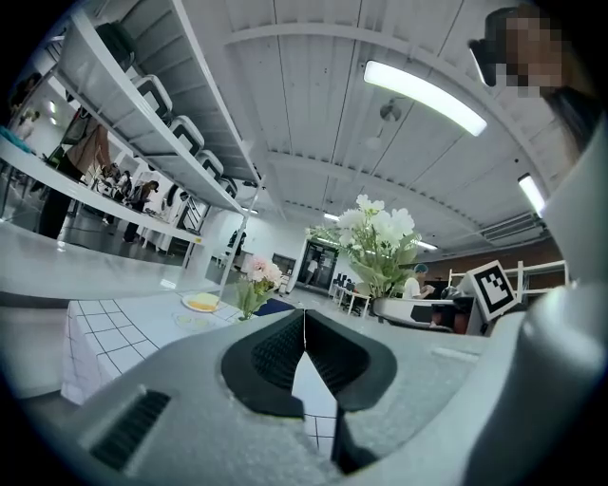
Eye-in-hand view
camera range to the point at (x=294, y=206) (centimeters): 435
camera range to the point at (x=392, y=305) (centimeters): 15
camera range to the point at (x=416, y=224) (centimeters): 320
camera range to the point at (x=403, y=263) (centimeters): 19
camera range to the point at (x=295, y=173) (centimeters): 289
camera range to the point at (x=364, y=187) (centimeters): 265
